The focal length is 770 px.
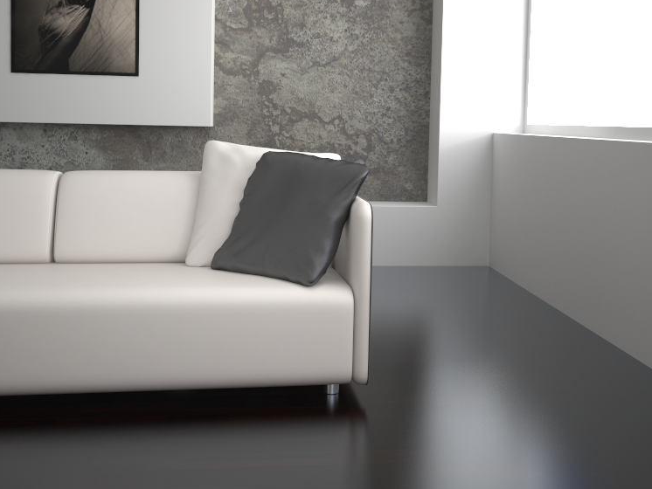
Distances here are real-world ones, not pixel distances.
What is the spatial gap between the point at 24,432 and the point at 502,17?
3749 millimetres

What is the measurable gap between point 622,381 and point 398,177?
258 cm

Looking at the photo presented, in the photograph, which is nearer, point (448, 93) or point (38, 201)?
point (38, 201)

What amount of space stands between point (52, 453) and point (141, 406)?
385mm

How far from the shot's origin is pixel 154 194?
9.88 feet

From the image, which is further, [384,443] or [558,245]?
[558,245]

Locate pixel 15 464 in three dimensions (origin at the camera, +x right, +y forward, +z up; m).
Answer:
(-0.82, 2.13, -0.58)

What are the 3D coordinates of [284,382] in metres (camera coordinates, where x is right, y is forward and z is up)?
(-0.13, 2.56, -0.44)

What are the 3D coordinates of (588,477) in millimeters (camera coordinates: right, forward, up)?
(697, 2101, -613)

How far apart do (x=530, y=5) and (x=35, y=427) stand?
150 inches

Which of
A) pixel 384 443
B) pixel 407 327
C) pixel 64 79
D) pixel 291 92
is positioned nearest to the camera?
pixel 384 443

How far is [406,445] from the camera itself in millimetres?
2280

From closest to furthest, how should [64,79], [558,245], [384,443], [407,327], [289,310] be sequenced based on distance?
[384,443]
[289,310]
[407,327]
[558,245]
[64,79]

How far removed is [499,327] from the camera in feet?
11.7

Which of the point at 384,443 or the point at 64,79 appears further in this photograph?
the point at 64,79

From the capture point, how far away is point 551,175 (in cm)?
394

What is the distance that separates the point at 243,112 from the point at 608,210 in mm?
2554

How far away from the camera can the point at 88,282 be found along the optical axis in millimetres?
2553

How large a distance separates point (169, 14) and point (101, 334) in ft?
9.01

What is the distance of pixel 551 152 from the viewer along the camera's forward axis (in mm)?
3947

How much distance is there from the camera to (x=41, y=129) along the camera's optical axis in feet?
16.1

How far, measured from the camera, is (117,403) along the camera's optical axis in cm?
257

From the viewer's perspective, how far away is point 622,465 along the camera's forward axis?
217 centimetres
